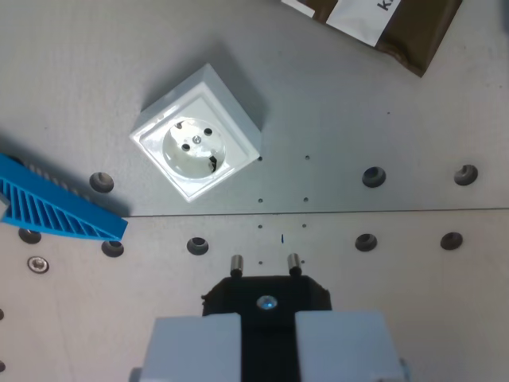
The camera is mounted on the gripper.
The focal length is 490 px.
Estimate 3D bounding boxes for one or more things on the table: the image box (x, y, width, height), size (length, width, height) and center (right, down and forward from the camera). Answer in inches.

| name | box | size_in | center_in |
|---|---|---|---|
| white power socket | [130, 64, 131, 138] | [2.4, 2.4, 2.0] | [-1.4, -1.6, 12.9] |

